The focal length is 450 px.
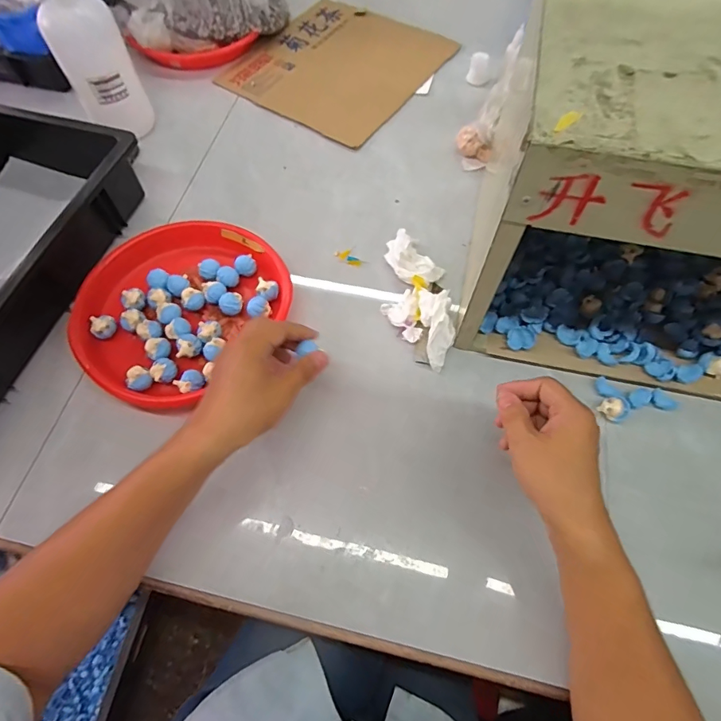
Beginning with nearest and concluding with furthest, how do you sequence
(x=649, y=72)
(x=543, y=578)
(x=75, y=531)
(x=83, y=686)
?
(x=649, y=72)
(x=75, y=531)
(x=543, y=578)
(x=83, y=686)

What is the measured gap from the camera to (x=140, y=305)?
0.549m

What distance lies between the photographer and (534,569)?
430mm

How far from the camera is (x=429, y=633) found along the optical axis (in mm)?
412

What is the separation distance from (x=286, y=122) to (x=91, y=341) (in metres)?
0.449

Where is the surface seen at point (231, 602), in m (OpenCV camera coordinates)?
(-0.122, 0.229, 0.421)

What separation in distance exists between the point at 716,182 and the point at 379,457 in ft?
1.163

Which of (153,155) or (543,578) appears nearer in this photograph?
(543,578)

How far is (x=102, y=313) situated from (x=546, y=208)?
0.513 metres

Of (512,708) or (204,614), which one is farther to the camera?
(204,614)

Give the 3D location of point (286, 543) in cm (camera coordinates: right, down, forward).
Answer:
(-7.4, 18.0, 44.1)

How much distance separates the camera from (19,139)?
0.672 meters

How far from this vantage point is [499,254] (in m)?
0.390

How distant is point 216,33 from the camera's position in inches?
30.37

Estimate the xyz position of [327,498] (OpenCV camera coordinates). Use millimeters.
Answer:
(-34, 141, 457)

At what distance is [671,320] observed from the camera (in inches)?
20.63

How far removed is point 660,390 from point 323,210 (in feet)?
1.573

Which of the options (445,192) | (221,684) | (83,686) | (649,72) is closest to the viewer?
(649,72)

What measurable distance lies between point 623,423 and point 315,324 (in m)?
0.362

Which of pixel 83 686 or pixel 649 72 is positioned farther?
pixel 83 686

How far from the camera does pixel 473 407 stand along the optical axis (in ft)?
1.688

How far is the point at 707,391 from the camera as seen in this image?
49.9cm

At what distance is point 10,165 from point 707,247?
873 millimetres
